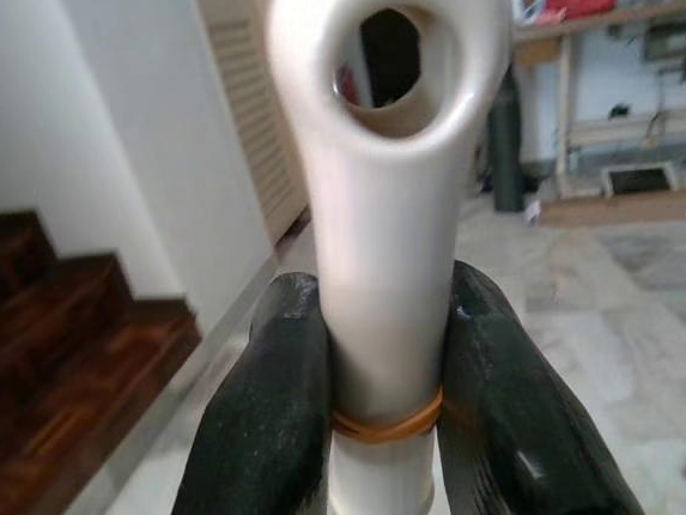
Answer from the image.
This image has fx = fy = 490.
In terms of depth, which comes first from the camera: point (430, 271) or point (631, 388)?
Answer: point (430, 271)
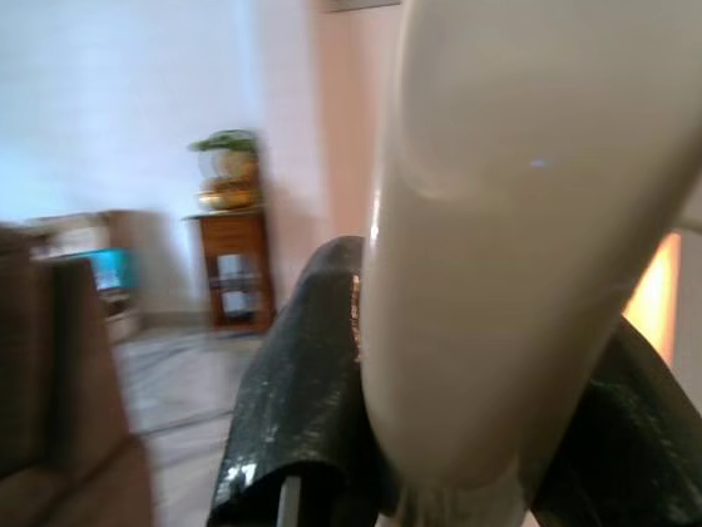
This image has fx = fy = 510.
In terms of depth, which comes first from the camera: point (21, 359) or point (494, 387)?
Answer: point (494, 387)
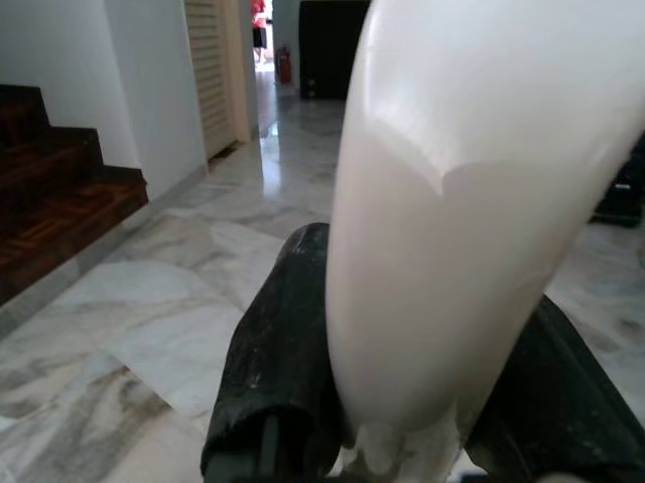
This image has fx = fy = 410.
In terms of depth, which comes first from the camera: point (125, 417) or point (457, 275)?
Answer: point (457, 275)
